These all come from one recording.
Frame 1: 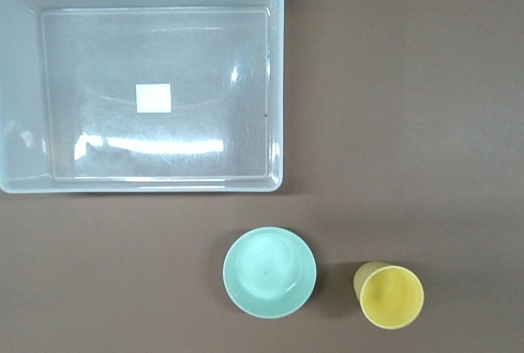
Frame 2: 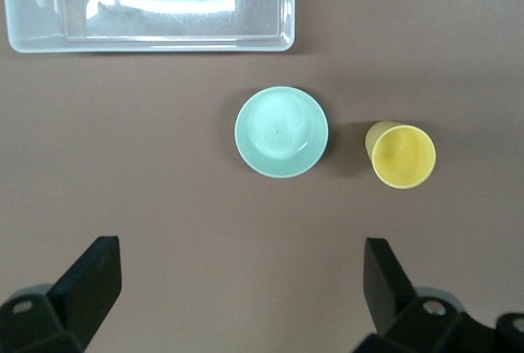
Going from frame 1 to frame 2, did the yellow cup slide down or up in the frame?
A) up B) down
A
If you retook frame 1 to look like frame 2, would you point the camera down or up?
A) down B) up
A
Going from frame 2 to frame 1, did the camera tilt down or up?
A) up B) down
A
